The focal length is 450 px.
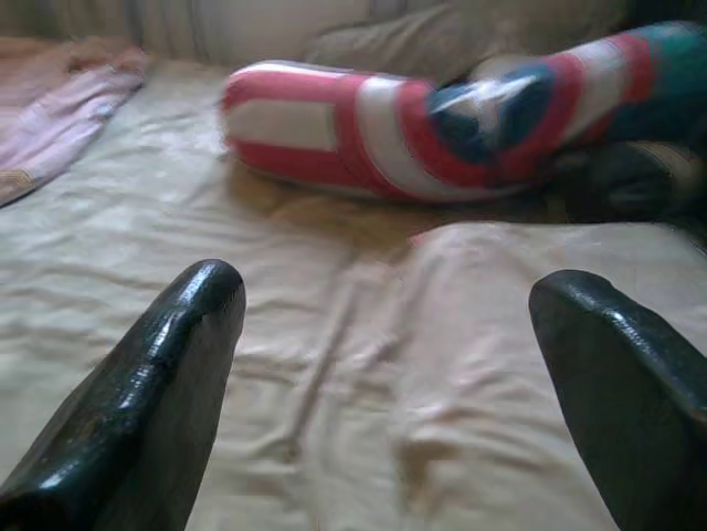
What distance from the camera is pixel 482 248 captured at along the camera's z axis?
0.565 meters

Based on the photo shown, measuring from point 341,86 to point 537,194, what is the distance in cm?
39.3

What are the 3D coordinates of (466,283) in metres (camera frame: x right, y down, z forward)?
(0.123, 0.022, 0.519)

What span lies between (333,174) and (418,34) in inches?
26.64

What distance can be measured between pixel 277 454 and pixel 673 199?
0.677 meters

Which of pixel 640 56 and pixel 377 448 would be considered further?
pixel 640 56

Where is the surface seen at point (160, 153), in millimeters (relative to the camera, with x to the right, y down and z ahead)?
(-404, -228, 923)

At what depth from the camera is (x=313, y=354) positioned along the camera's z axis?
536 millimetres

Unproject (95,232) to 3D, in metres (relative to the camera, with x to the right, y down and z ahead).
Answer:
(-0.400, -0.049, 0.686)

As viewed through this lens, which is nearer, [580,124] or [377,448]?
[377,448]

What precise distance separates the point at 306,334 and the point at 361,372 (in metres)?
0.088

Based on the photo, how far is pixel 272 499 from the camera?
0.395 m

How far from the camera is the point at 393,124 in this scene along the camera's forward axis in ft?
2.373

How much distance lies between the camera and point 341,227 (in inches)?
30.45

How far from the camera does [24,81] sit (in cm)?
105.8

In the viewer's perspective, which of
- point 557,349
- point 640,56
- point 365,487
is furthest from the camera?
point 640,56

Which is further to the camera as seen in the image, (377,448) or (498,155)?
(498,155)

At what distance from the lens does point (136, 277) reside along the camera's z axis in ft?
2.017

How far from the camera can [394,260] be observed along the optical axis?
70.8 cm

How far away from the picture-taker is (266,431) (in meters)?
0.448

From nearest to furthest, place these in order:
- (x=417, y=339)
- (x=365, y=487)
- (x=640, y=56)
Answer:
1. (x=365, y=487)
2. (x=417, y=339)
3. (x=640, y=56)

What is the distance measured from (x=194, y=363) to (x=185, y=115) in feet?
3.821

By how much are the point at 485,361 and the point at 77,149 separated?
0.862m
